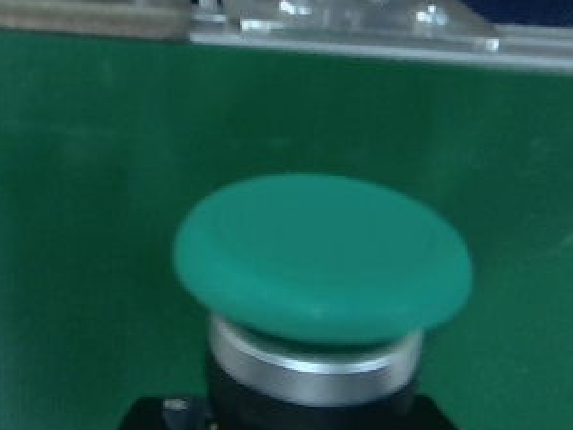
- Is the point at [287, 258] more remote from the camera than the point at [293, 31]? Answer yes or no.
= no
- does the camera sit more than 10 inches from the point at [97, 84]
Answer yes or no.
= no
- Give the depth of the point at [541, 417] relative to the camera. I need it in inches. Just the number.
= 7.5
